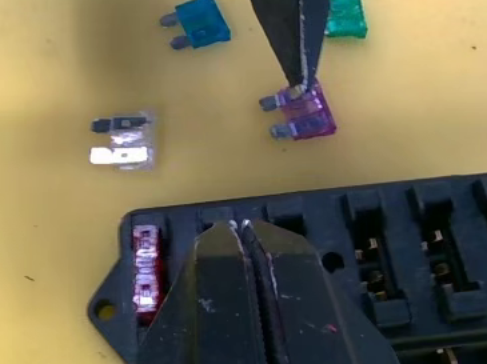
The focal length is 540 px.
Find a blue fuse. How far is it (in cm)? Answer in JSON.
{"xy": [200, 19], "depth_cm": 16.6}
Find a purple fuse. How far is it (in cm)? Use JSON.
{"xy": [304, 114], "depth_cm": 15.4}
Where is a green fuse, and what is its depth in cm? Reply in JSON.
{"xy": [346, 14], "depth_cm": 16.9}
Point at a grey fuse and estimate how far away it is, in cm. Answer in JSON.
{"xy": [122, 140], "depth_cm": 15.1}
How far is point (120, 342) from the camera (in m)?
0.122
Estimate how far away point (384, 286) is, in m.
0.124
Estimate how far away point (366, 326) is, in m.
0.068
